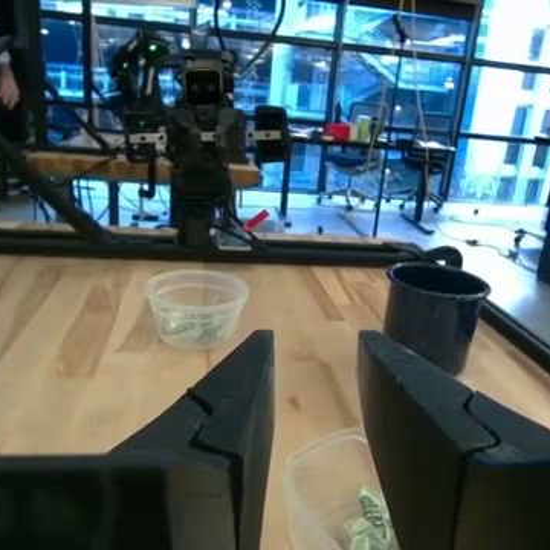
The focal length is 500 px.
Operator: How far ahead of the fingertips, in the direction they point, is the black cup? Use a full sentence.
Robot: Ignoring sideways offset, the black cup is ahead of the fingertips along the approach axis by 323 millimeters.
Operator: Looking down from my wrist, is the black cup off to my left? (Y/N)
Robot: N.
